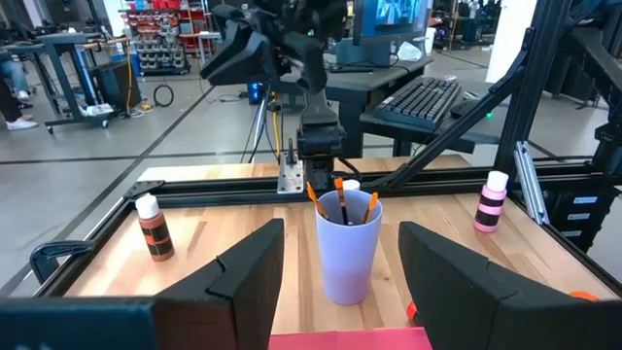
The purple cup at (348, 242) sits 24.1 cm from the gripper's fingertips.
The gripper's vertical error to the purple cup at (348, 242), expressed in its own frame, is 12.8 cm down.
